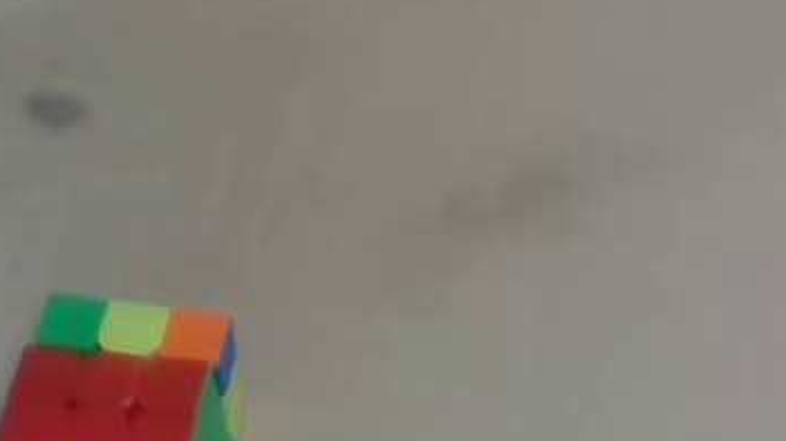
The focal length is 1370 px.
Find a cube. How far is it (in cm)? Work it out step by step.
Pixel: (115, 426)
Opposite edges: (2, 412), (238, 440)
Size in the image = sqrt((238 - 2)**2 + (440 - 412)**2) = 238 px
Real size ~ 7.0 cm
Distance from the camera = focal length * real size / size in the image = 1370 * 7.0 / 238 = 40.3 cm
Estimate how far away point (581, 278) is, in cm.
46.4
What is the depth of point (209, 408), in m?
0.385
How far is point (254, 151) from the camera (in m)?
0.500
